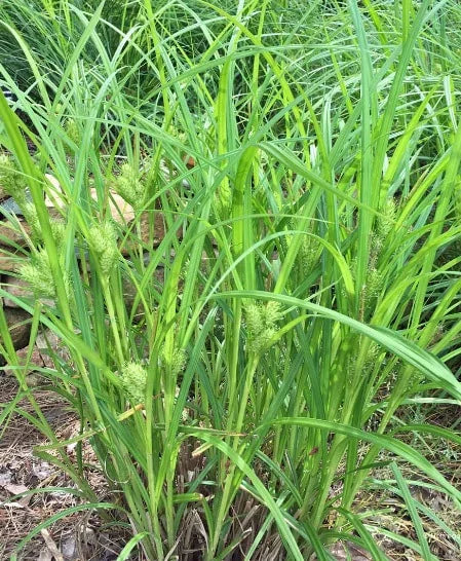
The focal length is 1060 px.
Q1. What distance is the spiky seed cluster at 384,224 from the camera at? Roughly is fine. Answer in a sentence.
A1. Looking through the camera, the spiky seed cluster at 384,224 is about 103 cm away.

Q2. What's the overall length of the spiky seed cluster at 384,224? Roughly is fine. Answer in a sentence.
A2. In the real world, the longest dimension of the spiky seed cluster at 384,224 is about 6 cm.

